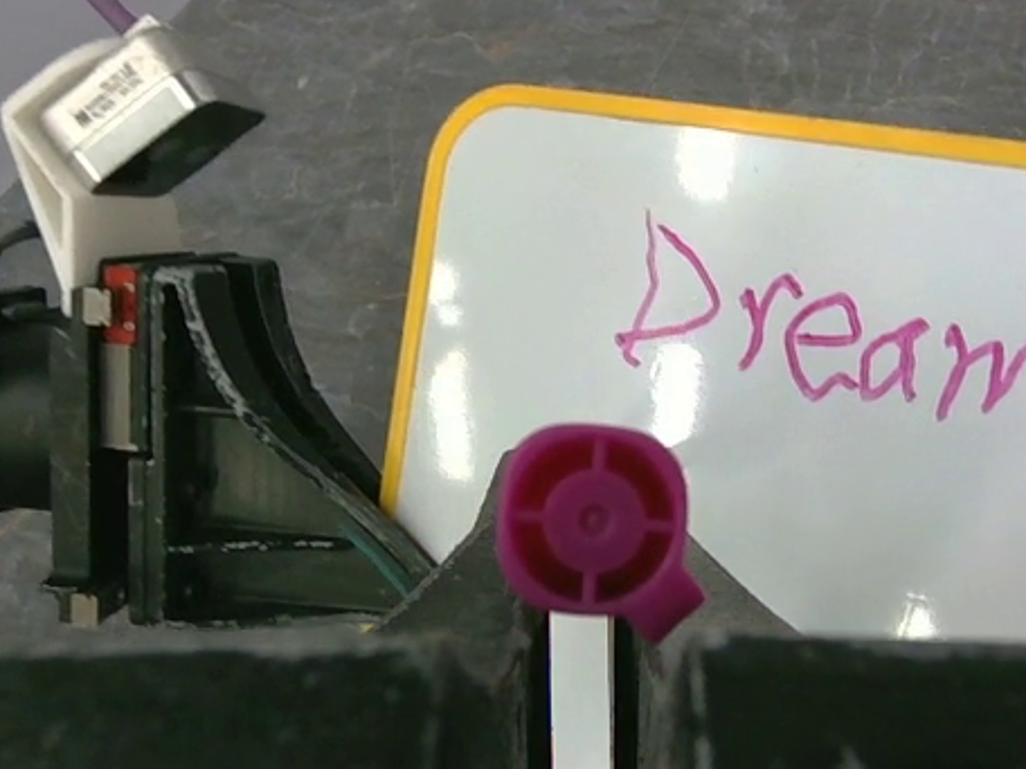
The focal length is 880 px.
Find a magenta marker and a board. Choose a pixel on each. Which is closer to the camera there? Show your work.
Magenta marker: pixel (592, 495), depth ≈ 6.6 cm
Board: pixel (973, 387), depth ≈ 19.8 cm
Depths: 6.6 < 19.8
Closer to the camera: magenta marker
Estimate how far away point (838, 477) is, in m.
0.211
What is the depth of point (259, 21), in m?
0.585
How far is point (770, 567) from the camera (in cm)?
22.0
